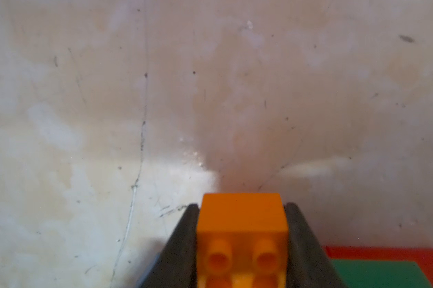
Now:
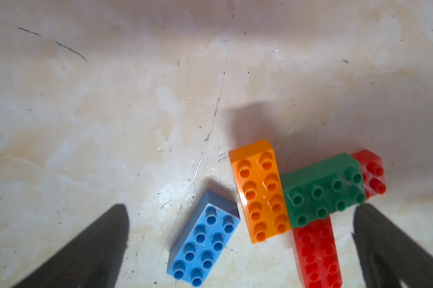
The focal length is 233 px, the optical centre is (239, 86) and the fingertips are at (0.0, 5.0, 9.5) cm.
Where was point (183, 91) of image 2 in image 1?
[76, 111]
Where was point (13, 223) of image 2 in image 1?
out of view
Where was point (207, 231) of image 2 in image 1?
out of view
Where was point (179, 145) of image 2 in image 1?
[91, 195]
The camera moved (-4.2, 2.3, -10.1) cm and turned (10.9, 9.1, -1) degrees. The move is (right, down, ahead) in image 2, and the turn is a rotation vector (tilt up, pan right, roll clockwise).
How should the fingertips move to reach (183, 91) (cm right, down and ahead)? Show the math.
Same point in image 1: (76, 111)
Lens distortion: small
Without the rotation = (76, 111) rotated by (-10.9, -9.1, 1) degrees = (3, 161)
Shift in x = 3 − 183 = -180 px
Pixels from centre = 3 − 239 = -236 px
Depth = (focal length × move right − pixels from centre × move ahead) / shift = (233 × (-4.2) − (-236) × (-10.1)) / (-180) = (-978.6 − 2383.6) / (-180) = -3362.2 / (-180) = 18.7 cm
Right of the camera = (x − centre x) × depth / focal length = (183 − 239) × 18.7 / 233 = -4.5 cm
Down from the camera = (y − centre y) × depth / focal length = (91 − 86) × 18.7 / 233 = 0.4 cm
Offset = (right, down, depth) − fingertips = (-4.5, 0.4, 18.7) − (0.0, 5.0, 9.5) = (-4.5, -4.6, 9.2) cm
Between the fingers? no
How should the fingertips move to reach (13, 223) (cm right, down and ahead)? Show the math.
Same point in image 1: out of view, so can't triangulate
Depth by eye ≈ 17.8 cm
Right of the camera ≈ -17.3 cm
Down from the camera ≈ 9.9 cm
Offset = (right, down, depth) − fingertips = (-17.3, 9.9, 17.8) − (0.0, 5.0, 9.5) = (-17.3, 4.9, 8.3) cm
Between the fingers? no
